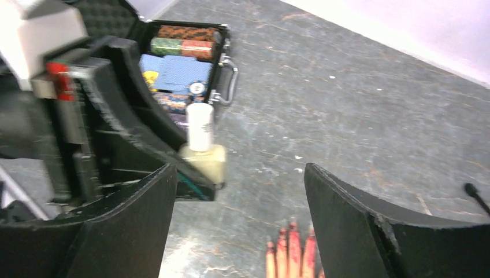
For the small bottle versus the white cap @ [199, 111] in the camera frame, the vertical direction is down.
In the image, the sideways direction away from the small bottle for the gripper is right.
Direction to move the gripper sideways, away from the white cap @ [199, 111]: right.
